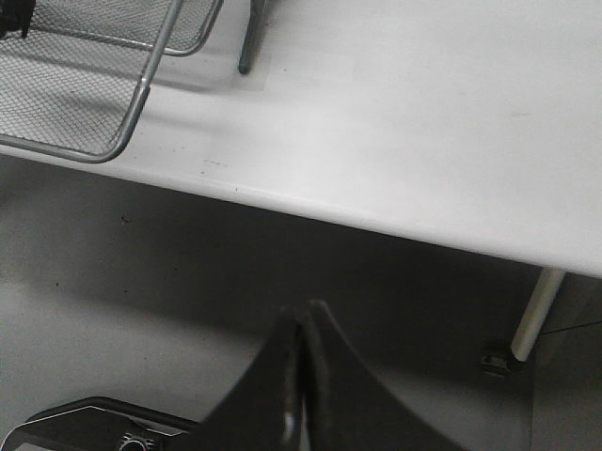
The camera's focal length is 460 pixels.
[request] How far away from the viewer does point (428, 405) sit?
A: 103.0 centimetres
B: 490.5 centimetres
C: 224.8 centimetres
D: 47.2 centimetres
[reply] A
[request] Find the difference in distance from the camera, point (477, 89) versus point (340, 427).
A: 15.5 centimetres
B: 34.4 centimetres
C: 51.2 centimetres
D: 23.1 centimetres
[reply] B
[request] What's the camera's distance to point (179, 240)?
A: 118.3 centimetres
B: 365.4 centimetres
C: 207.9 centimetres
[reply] A
